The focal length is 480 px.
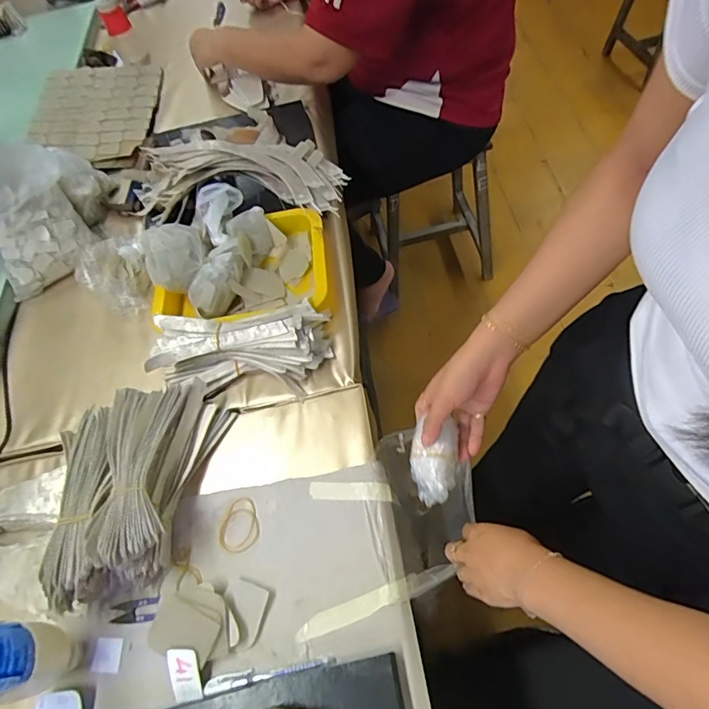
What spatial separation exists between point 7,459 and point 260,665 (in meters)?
0.434

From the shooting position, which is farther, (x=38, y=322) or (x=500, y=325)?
(x=38, y=322)

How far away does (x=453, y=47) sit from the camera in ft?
2.791

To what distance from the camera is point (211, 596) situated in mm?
522

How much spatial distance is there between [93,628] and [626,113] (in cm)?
213.9

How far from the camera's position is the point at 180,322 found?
63.7cm

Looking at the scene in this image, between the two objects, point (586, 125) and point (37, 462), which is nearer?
point (37, 462)

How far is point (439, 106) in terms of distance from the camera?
0.950 metres

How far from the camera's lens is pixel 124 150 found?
904mm

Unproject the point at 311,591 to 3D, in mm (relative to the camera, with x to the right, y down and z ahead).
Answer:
(-45, 253, 532)

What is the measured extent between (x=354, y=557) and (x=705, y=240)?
1.496 feet

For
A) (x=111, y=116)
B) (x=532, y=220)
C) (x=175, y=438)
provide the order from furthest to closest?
(x=532, y=220) > (x=111, y=116) > (x=175, y=438)

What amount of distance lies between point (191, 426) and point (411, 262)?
102.6cm

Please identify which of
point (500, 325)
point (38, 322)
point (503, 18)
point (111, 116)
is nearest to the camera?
point (500, 325)

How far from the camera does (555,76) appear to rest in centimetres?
186.8

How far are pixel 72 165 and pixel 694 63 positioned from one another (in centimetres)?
86.1

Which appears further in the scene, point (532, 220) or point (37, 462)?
point (532, 220)

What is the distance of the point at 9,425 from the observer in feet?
2.243

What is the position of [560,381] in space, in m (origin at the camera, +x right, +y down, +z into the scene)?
(0.222, 0.028, 0.507)

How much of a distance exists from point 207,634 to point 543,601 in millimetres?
332

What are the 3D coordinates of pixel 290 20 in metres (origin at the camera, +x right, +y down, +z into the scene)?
(-0.151, -0.803, 1.108)

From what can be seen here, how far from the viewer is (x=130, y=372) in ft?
2.343

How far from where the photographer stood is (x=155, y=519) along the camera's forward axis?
1.724 ft
